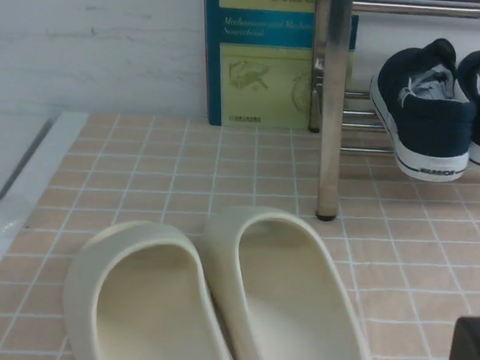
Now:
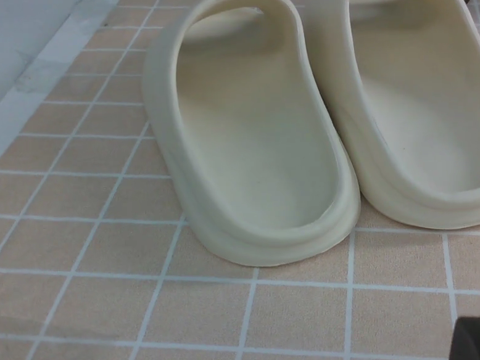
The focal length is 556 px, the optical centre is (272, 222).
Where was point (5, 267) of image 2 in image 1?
out of view
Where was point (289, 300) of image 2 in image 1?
out of view
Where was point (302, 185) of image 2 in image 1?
out of view
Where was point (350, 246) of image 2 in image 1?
out of view
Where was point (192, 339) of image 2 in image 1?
out of view
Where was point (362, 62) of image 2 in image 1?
[252, 282]
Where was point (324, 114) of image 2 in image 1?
[221, 347]
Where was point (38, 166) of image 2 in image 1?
out of view
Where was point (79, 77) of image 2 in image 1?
[3, 285]
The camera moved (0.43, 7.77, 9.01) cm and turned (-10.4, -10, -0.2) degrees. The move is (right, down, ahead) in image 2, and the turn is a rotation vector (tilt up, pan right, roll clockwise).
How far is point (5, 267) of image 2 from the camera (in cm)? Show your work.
Match in image 1: out of view, so can't triangulate
Estimated depth ≈ 30.8 cm
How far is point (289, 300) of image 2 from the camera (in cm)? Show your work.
Match in image 1: out of view, so can't triangulate
Estimated depth ≈ 27.7 cm
